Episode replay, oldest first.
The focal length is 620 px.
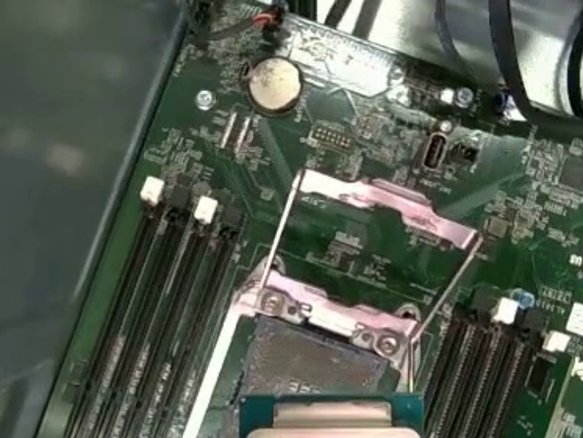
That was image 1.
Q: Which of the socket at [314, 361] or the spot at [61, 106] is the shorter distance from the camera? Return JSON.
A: {"result": "spot at [61, 106]"}
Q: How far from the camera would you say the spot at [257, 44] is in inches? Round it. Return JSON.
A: {"result_in": 10}
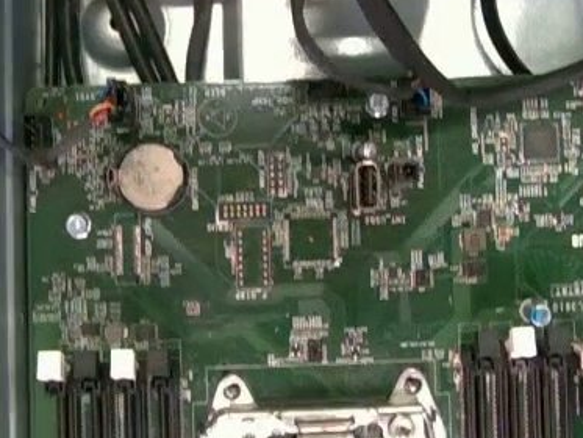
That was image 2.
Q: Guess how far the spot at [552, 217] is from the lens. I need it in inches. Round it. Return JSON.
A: {"result_in": 8}
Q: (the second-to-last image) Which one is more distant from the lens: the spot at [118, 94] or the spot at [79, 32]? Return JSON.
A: {"result": "spot at [118, 94]"}
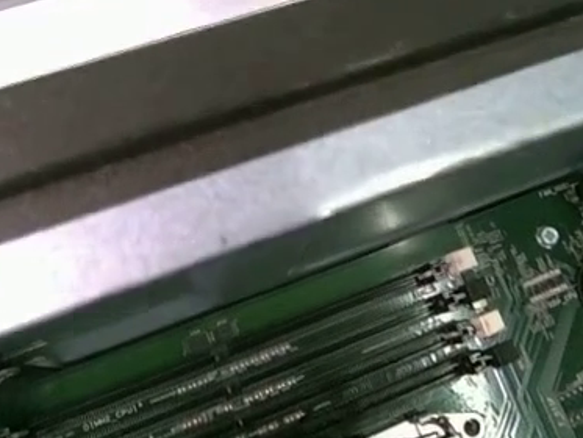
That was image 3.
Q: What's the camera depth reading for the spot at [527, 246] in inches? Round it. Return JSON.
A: {"result_in": 8}
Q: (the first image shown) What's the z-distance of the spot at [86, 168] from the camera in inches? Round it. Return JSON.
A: {"result_in": 8}
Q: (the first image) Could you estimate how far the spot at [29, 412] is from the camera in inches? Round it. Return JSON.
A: {"result_in": 9}
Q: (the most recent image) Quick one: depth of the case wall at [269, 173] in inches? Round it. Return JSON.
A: {"result_in": 2}
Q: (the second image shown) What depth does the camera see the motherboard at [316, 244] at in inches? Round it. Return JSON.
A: {"result_in": 8}
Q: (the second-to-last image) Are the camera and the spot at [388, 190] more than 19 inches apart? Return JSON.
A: {"result": false}
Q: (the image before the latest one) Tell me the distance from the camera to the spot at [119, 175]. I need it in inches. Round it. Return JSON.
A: {"result_in": 7}
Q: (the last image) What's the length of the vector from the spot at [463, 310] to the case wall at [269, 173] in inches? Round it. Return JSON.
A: {"result_in": 6}
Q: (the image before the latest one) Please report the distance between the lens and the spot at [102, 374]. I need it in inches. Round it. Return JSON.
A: {"result_in": 7}
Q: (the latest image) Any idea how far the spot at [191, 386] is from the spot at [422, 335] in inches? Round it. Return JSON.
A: {"result_in": 3}
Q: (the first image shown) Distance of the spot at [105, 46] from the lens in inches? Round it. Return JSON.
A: {"result_in": 7}
